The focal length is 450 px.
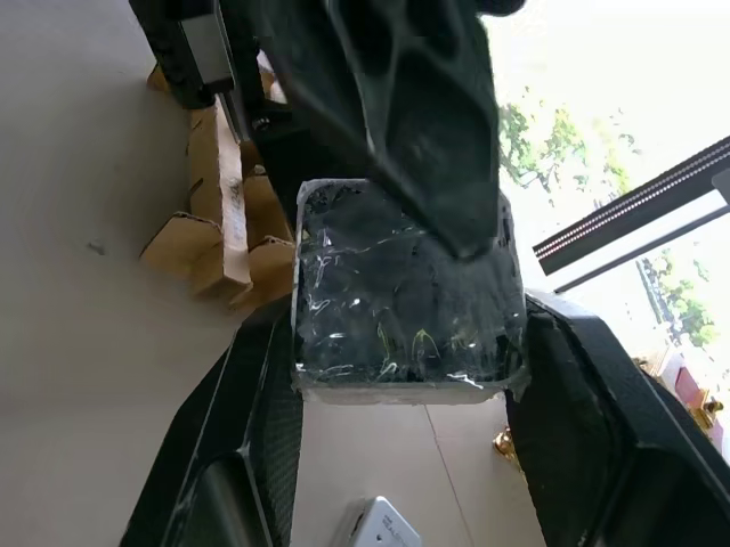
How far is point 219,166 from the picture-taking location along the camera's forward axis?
10.00 inches

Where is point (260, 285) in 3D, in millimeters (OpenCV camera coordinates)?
(-57, 6, 256)

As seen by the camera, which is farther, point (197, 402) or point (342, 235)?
point (342, 235)

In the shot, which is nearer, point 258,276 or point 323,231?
point 323,231

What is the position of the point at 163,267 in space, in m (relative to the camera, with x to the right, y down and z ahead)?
(-0.106, -0.004, 0.239)

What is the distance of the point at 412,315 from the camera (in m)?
0.083

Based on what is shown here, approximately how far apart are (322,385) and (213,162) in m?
0.216

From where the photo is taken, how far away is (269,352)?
0.072 meters

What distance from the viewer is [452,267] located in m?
0.085

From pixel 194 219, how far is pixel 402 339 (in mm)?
162

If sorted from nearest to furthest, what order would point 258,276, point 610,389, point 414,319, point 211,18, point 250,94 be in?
point 610,389 → point 414,319 → point 211,18 → point 250,94 → point 258,276

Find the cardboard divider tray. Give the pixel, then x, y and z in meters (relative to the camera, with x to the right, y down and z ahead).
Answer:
[222,218], at (-0.073, -0.030, 0.237)

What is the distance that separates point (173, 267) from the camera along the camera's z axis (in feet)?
0.790

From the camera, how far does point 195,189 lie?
0.896 feet

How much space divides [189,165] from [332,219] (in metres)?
0.231

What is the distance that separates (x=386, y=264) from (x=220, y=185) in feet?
0.614

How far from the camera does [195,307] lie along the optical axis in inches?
9.59

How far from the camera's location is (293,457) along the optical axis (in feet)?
0.259
